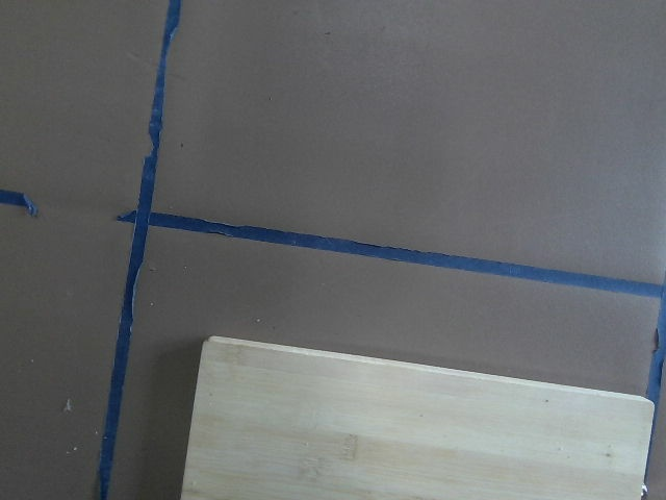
Question: depth from camera for the spot at pixel <218, 435>
Answer: Approximately 0.347 m.

Question: Distance of the spot at pixel <637, 444> from the lens?
Answer: Somewhere near 0.356 m.

Question: Based on this photo, what's the distance between the spot at pixel <218, 435> and the spot at pixel <564, 445>?
Answer: roughly 0.254 m

